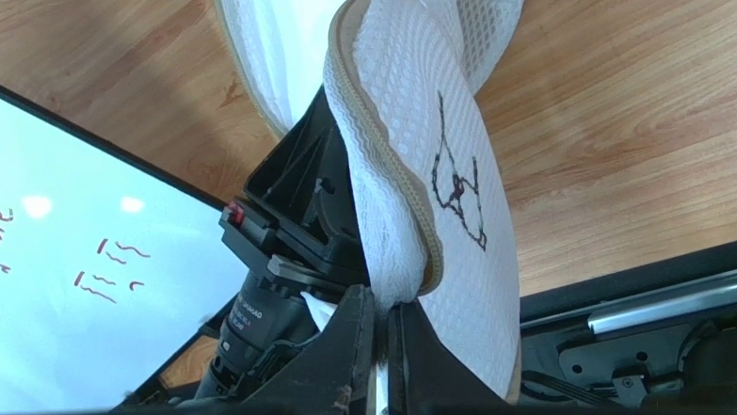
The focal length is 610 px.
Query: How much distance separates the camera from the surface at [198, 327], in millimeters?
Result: That's 494 millimeters.
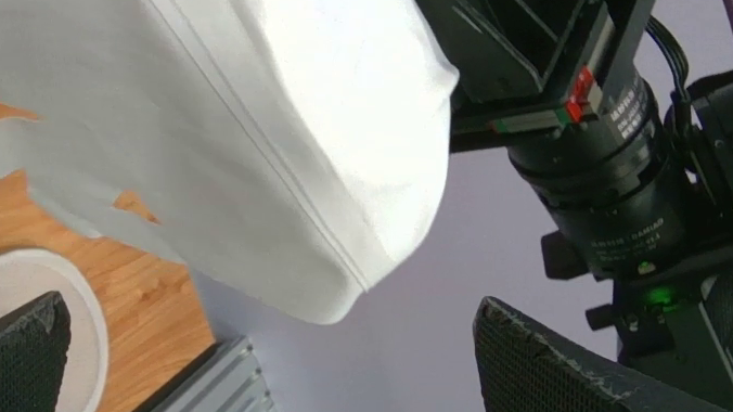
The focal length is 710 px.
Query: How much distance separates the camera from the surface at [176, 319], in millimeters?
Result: That's 702 millimeters.
